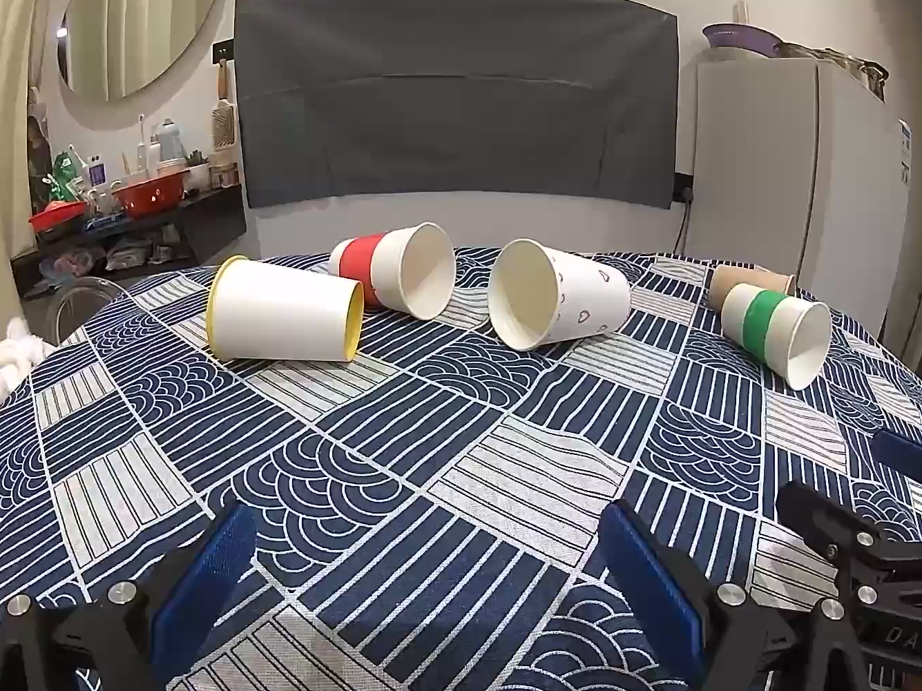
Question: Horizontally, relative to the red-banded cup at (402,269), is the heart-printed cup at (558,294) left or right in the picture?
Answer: Right.

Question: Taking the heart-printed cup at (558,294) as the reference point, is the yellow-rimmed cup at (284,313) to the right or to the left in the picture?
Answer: Left.

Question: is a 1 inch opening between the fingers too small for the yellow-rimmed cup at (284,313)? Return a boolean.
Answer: True

